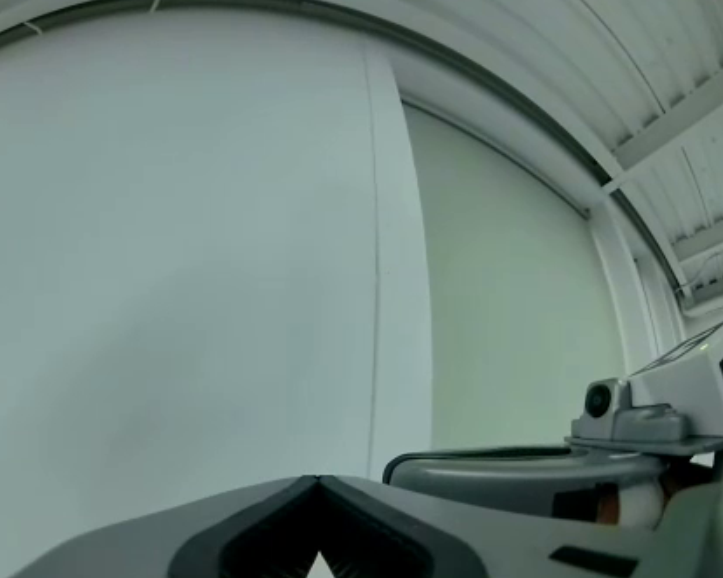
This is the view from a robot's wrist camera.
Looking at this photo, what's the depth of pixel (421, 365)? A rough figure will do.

Pixel (421, 365) sits about 38 centimetres away.

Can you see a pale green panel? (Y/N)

Y.

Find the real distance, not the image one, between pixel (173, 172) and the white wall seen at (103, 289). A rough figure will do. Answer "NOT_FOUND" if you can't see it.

I get 22 centimetres.

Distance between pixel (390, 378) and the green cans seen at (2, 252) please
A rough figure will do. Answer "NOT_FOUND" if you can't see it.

NOT_FOUND

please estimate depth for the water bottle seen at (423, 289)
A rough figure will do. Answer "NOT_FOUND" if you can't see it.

NOT_FOUND

